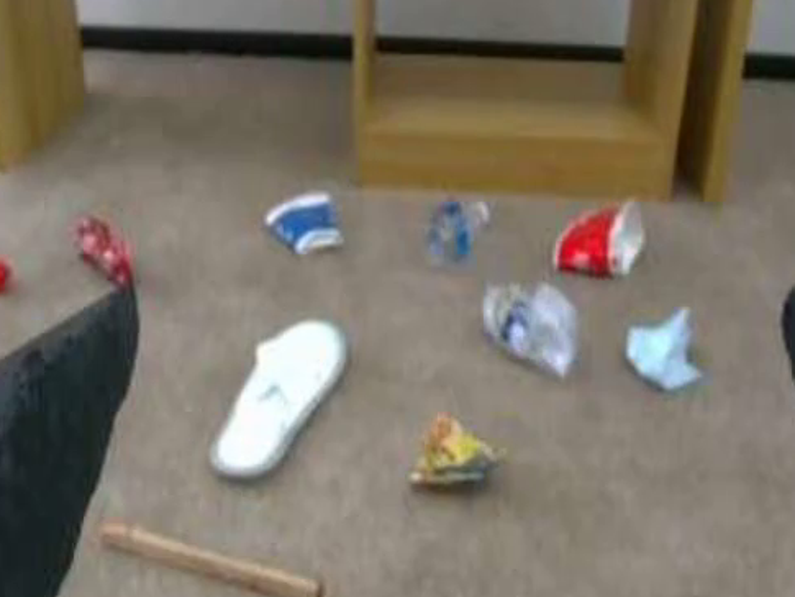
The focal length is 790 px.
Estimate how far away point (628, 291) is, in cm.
119.2
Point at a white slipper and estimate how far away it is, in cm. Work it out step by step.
Position in the image: (302, 363)
Edges: (247, 379), (306, 420)
Apparent size = √((306 - 247)² + (420 - 379)²) = 72 px
Physical size ≈ 9.1 cm
Depth = focal length · physical size / apparent size = 790 · 9.1 / 72 = 99.8 cm
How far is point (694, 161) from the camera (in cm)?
144.5
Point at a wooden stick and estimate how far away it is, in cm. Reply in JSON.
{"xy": [128, 538], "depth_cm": 80.6}
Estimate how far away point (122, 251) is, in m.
1.159
